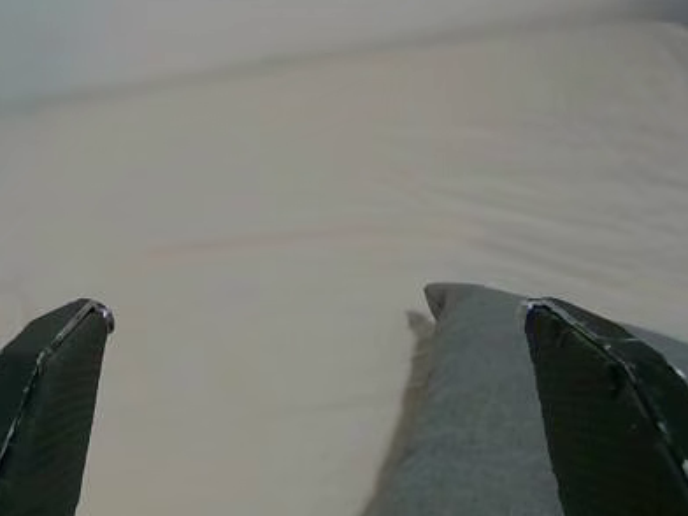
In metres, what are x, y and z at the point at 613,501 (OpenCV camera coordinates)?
(0.031, 0.029, 0.088)

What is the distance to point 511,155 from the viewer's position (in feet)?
2.70

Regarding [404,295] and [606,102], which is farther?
[606,102]

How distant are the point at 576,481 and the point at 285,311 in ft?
1.66

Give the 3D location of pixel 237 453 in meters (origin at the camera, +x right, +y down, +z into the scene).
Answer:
(-0.073, 0.133, 0.486)

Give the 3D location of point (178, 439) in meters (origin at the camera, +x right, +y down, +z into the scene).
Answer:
(-0.115, 0.126, 0.490)

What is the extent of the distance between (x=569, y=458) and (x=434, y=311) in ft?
1.51

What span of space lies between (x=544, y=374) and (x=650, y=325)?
572 mm

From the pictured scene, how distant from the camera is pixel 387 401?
53.3 cm

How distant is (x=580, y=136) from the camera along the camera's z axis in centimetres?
86.5

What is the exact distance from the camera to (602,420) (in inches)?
3.61

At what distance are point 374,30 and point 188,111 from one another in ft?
0.98

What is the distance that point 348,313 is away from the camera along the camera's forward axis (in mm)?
601

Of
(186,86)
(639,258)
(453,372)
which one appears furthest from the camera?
(186,86)

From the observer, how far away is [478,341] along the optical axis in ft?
1.57

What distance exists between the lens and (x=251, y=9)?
88.2 centimetres

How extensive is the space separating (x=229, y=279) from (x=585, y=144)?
0.47 m

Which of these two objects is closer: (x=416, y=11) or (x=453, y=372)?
(x=453, y=372)

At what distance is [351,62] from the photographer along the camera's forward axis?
37.55 inches

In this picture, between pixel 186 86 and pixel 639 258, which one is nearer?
pixel 639 258

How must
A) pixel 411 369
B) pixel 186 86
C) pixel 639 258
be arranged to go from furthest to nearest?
pixel 186 86 → pixel 639 258 → pixel 411 369

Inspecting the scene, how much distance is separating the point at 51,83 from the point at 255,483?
23.40 inches

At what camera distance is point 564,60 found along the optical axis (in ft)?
3.31
